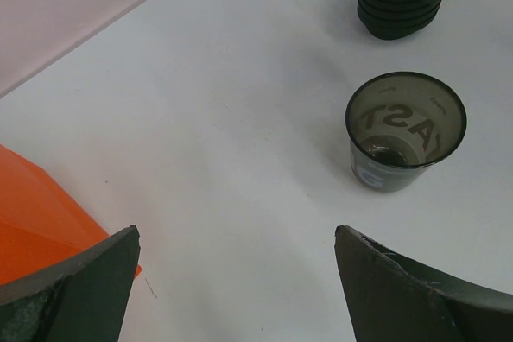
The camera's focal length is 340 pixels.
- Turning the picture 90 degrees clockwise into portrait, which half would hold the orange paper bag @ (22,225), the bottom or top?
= top
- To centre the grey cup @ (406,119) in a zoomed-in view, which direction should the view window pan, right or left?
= right
